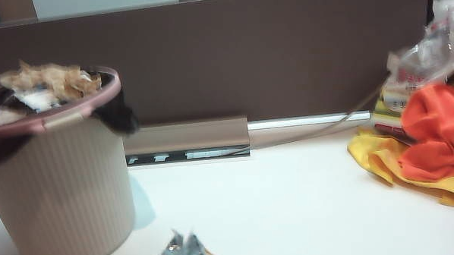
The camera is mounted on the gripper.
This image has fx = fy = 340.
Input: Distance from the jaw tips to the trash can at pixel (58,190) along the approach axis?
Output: 11.0 inches
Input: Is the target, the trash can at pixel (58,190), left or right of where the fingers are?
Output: Left
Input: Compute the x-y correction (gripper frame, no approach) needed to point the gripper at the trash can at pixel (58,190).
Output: Left by 8.4 inches and down by 10.3 inches
